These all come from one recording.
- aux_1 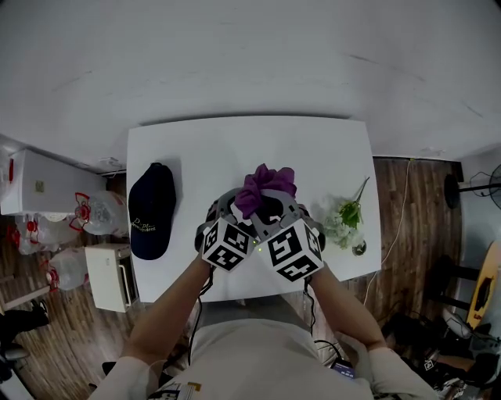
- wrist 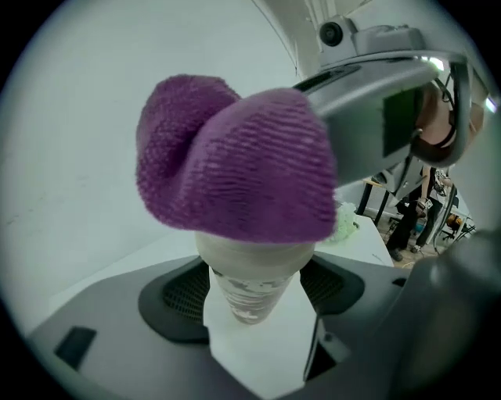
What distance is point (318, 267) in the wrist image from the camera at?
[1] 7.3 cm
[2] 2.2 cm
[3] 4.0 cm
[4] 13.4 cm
[1]

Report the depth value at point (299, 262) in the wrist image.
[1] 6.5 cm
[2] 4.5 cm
[1]

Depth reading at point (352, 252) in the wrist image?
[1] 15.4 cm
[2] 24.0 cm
[2]

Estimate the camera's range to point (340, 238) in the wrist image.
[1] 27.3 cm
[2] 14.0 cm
[1]

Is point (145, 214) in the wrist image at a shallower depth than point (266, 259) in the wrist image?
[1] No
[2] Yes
[1]

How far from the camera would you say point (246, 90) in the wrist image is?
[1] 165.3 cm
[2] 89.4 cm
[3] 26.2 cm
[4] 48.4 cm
[4]

